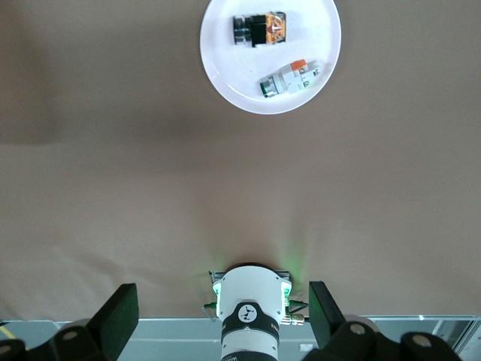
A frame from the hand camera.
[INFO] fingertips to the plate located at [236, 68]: 0.334 m.
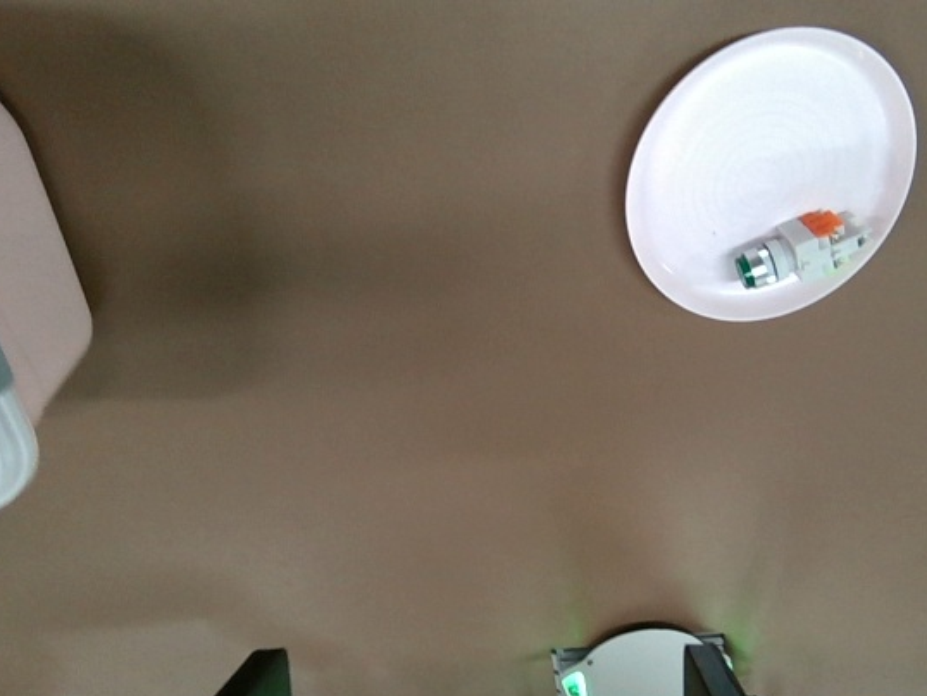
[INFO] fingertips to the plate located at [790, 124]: 0.389 m.
